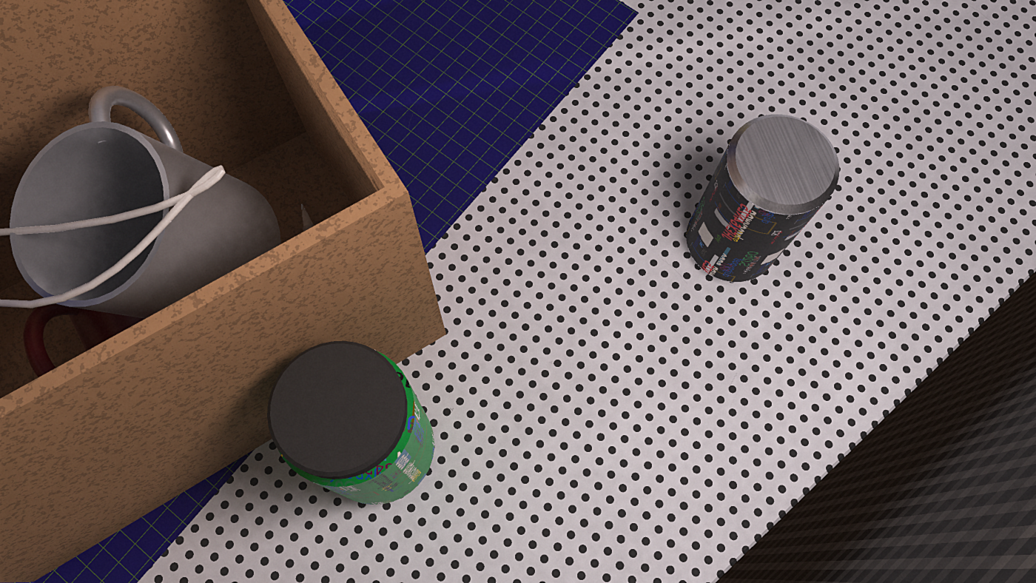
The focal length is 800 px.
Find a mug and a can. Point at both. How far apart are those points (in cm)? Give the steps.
Mug: at (123, 182), depth ~ 44.0 cm
Can: at (761, 196), depth ~ 45.5 cm
Gap across the image ~ 35.8 cm
Depth gap = 45.5 - 44.0 = 1.5 cm
Straight-line distance = sqrt(gap across the image**2 + depth gap**2) = sqrt(35.8**2 + 1.5**2) = 35.8 cm
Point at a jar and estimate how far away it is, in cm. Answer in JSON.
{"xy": [351, 422], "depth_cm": 39.1}
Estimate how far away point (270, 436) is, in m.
0.522
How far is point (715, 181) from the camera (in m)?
0.493
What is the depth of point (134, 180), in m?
0.444
